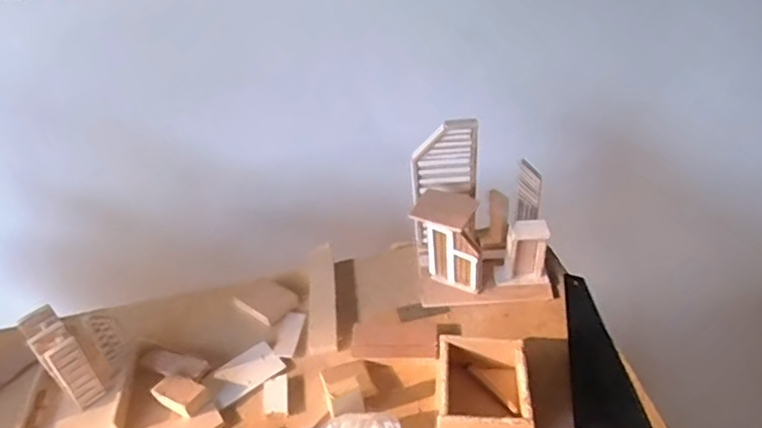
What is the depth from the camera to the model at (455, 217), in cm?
75.4
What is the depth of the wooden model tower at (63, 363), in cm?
66.0
